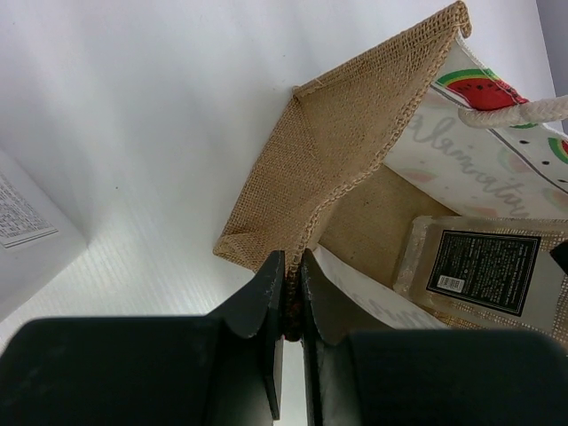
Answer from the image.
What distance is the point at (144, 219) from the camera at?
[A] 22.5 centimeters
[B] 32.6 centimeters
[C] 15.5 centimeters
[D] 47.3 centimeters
A
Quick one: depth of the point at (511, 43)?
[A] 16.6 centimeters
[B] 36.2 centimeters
B
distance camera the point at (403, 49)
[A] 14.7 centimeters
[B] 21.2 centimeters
A
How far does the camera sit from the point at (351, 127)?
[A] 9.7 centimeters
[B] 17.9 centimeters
B
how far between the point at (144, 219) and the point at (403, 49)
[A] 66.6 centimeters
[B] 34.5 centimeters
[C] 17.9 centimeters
C
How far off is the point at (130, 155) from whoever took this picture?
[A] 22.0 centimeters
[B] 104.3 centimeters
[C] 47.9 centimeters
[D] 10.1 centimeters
A
